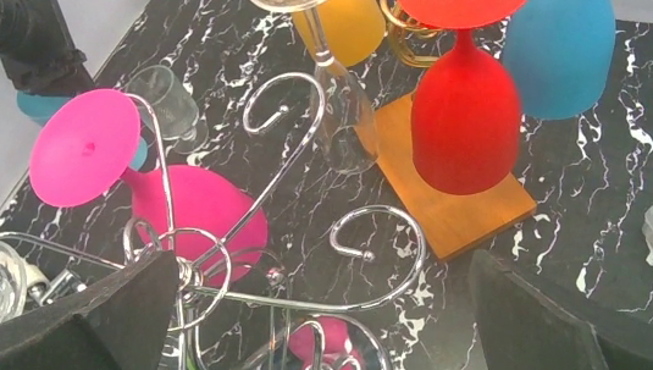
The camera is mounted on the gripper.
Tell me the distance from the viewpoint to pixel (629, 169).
I'd say 57.5 centimetres.
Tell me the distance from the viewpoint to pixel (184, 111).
I'd say 67.8 centimetres.
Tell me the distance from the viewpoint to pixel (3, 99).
I'd say 79.7 centimetres.
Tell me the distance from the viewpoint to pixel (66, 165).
I'd say 30.4 centimetres.
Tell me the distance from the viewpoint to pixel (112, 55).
I'd say 87.9 centimetres.
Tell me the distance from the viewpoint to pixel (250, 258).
I'd say 41.3 centimetres.
